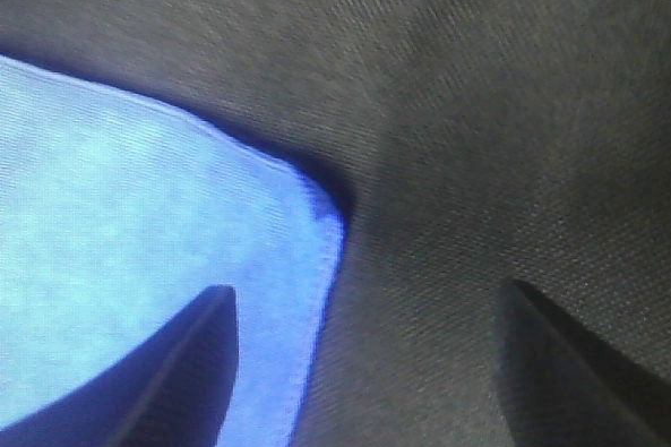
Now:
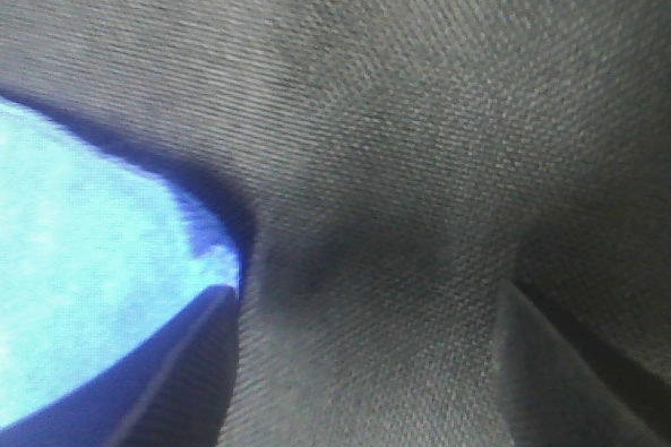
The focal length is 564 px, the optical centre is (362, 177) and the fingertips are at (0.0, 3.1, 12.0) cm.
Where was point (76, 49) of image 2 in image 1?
[218, 63]
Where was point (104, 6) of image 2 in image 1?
[242, 30]
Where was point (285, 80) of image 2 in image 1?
[382, 89]
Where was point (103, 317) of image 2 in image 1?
[230, 272]
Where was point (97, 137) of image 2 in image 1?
[232, 132]
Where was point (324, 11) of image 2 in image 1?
[415, 37]
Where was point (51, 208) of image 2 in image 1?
[193, 186]
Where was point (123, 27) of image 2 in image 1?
[256, 47]
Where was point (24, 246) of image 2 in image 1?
[169, 215]
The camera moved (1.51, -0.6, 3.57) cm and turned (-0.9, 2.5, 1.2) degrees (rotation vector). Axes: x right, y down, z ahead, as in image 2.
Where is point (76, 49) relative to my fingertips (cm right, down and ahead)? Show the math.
Match in image 1: (218, 63)
Lens distortion: small
Without the rotation = (218, 63) rotated by (0.9, -2.5, -1.2) degrees = (188, 56)
Parallax in x = 188 - 76 = 112 px
Pixels from centre = 188 - 362 = -174 px
Depth = (focal length × move right - pixels from centre × move ahead) / parallax = (564 × 1.51 - (-174) × 3.57) / 112 = (851.64 - (-621.18)) / 112 = 1472.82 / 112 = 13.2 cm
Right of the camera = (x - centre x) × depth / focal length = (76 - 362) × 13.2 / 564 = -6.7 cm
Down from the camera = (y - centre y) × depth / focal length = (49 - 177) × 13.2 / 564 = -3.0 cm
From the fingertips = (right, down, depth) - fingertips = (-6.7, -3.0, 13.2) - (0.0, 3.1, 12.0) = (-6.7, -6.1, 1.2) cm
Between the fingers? no
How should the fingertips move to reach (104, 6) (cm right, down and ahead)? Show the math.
Match in image 1: (242, 30)
Lens distortion: small
Without the rotation = (242, 30) rotated by (0.9, -2.5, -1.2) degrees = (212, 22)
Parallax in x = 212 - 104 = 108 px
Pixels from centre = 212 - 362 = -150 px
Depth = (focal length × move right - pixels from centre × move ahead) / parallax = (564 × 1.51 - (-150) × 3.57) / 108 = (851.64 - (-535.5)) / 108 = 1387.14 / 108 = 12.8 cm
Right of the camera = (x - centre x) × depth / focal length = (104 - 362) × 12.8 / 564 = -5.9 cm
Down from the camera = (y - centre y) × depth / focal length = (6 - 177) × 12.8 / 564 = -3.9 cm
From the fingertips = (right, down, depth) - fingertips = (-5.9, -3.9, 12.8) - (0.0, 3.1, 12.0) = (-5.9, -7.0, 0.8) cm
Between the fingers? no
